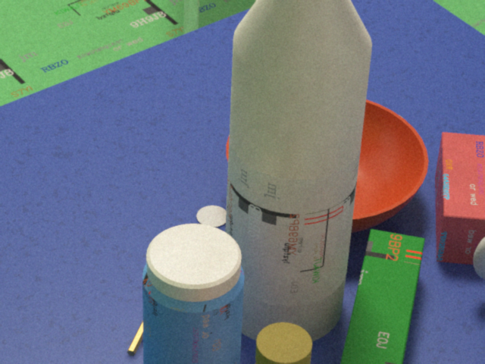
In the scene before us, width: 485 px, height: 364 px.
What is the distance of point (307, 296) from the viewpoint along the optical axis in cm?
102.2

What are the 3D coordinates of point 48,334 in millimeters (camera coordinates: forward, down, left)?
(1051, 109, 138)

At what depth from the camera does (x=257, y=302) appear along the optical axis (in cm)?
103.1

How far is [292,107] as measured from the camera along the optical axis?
2.999 feet

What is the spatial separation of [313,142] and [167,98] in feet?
1.168

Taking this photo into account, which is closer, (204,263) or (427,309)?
(204,263)

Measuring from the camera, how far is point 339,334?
41.81 inches

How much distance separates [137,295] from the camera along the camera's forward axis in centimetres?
108.5

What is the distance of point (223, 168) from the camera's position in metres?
1.200

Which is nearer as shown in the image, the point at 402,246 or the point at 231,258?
the point at 231,258

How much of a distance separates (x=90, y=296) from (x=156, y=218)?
0.323ft

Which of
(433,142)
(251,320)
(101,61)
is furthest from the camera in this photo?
(101,61)

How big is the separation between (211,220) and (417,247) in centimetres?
16.8

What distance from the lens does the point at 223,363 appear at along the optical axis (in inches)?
37.73

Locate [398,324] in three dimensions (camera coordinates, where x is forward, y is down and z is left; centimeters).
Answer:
(101.8, 9.8, -10.8)

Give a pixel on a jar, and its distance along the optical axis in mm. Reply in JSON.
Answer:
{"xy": [192, 297], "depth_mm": 912}

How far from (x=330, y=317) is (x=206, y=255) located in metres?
0.161

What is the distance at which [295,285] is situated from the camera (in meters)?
1.013
